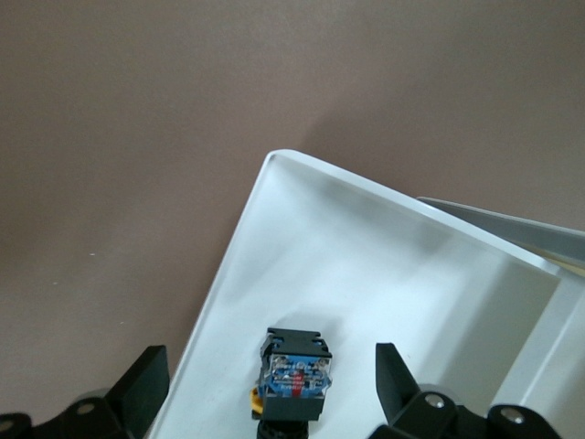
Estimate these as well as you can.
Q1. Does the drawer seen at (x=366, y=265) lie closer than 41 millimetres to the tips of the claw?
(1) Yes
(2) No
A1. 2

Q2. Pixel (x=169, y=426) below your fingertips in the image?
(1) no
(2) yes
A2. 2

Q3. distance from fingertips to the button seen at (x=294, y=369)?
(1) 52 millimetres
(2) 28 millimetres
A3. 2

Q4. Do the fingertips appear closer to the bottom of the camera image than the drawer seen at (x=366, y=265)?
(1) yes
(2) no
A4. 1

